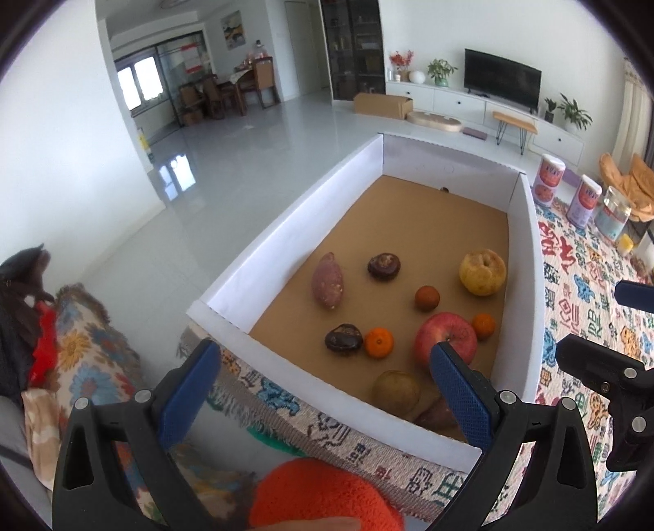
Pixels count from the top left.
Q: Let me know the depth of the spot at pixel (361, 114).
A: Approximately 2.510 metres.
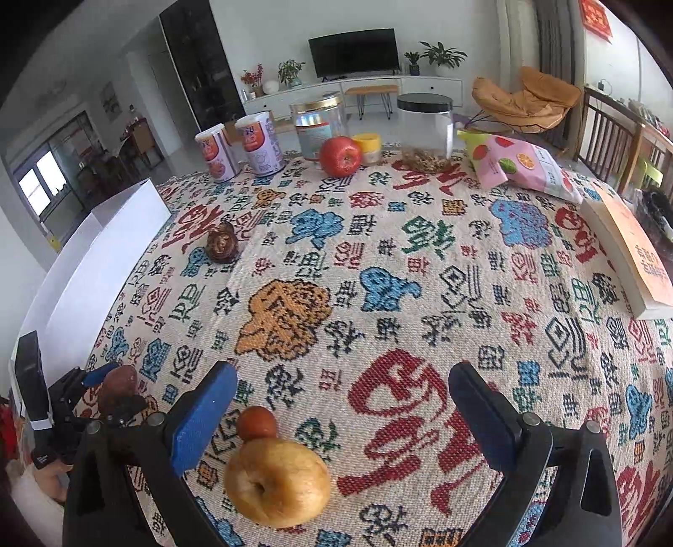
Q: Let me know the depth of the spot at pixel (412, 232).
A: Approximately 0.279 metres.
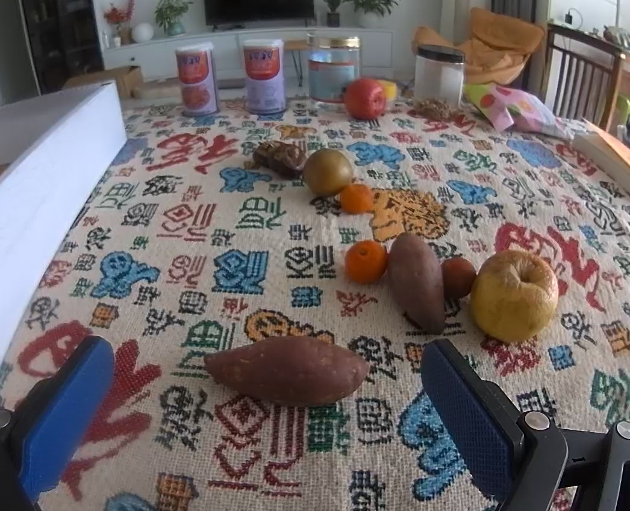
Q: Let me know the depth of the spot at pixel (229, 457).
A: Approximately 0.176 metres.
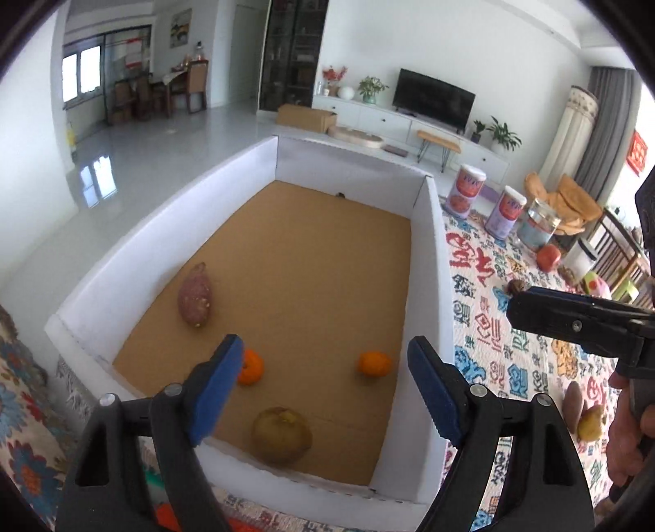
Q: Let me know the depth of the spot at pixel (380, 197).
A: Approximately 0.445 metres.
